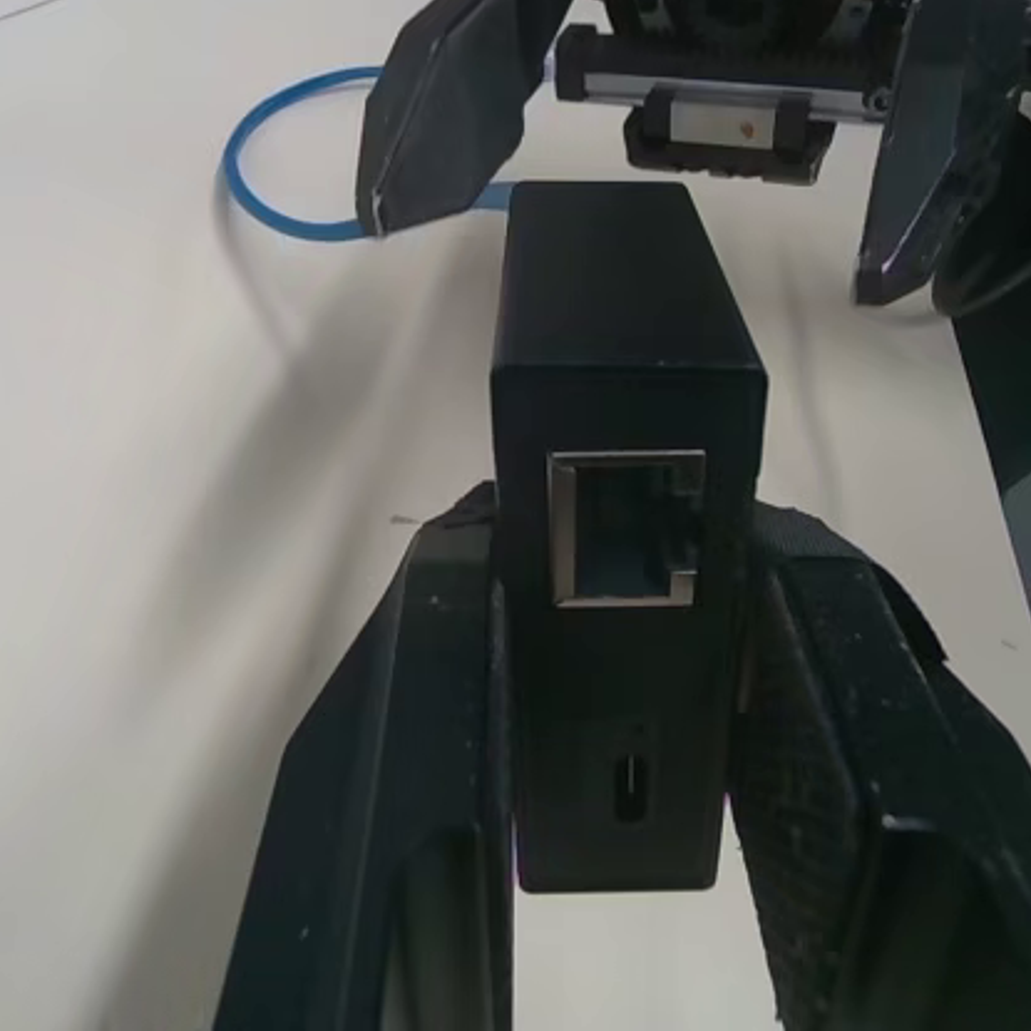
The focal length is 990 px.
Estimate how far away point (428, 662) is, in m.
0.069
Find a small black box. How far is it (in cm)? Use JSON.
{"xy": [627, 373], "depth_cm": 7.2}
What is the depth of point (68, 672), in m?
0.171
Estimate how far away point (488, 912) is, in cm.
6.2
